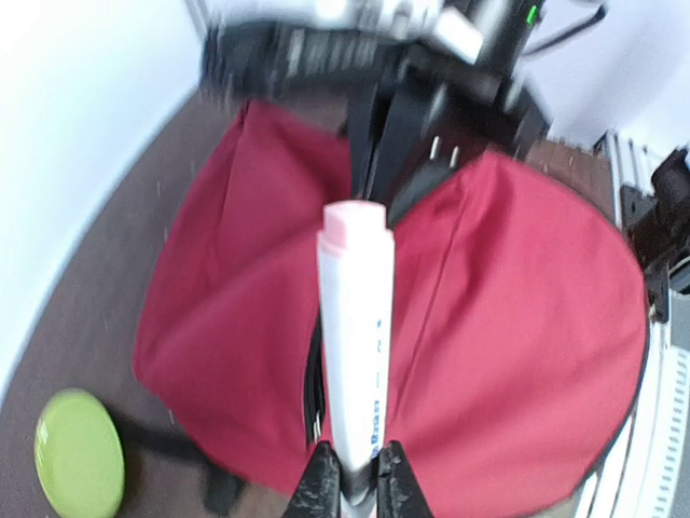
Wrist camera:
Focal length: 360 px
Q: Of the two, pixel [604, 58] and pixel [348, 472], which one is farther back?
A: pixel [604, 58]
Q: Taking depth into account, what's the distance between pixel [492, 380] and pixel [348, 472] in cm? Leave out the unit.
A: 16.7
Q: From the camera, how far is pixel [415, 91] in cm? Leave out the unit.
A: 13.0
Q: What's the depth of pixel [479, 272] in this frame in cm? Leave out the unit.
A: 24.2
